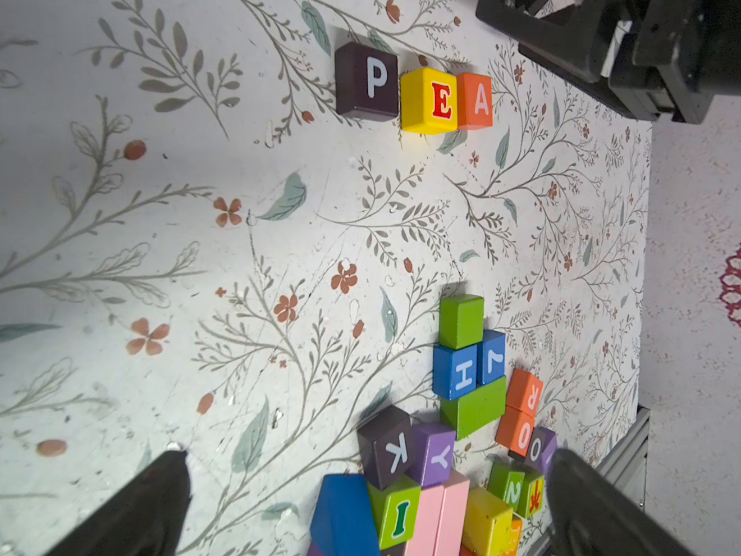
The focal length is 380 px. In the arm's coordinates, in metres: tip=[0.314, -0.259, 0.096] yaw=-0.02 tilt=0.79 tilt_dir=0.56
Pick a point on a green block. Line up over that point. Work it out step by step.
Green block: at (476, 409)
Where the gripper would land: (244, 362)
Offset right in the picture ≈ 0.157 m
Offset up in the picture ≈ -0.065 m
Picture right, in the arm's axes = (cos(yaw), sin(yaw)) = (cos(-0.02), sin(-0.02)) = (1.000, -0.020)
Picture up, in the arm's axes = (-sin(yaw), cos(yaw)) = (0.020, 1.000)
Move = offset right × picture right + offset up × picture up = 0.157 × (1.000, -0.020) + (-0.065) × (0.020, 1.000) = (0.156, -0.068) m
Target = tip + move = (0.314, -0.259) + (0.156, -0.068) = (0.470, -0.327) m
Distance to move = √(0.156² + (-0.068)²) = 0.170 m
Lined up to begin with (within 0.02 m)? 0.170 ≥ 0.02, so no
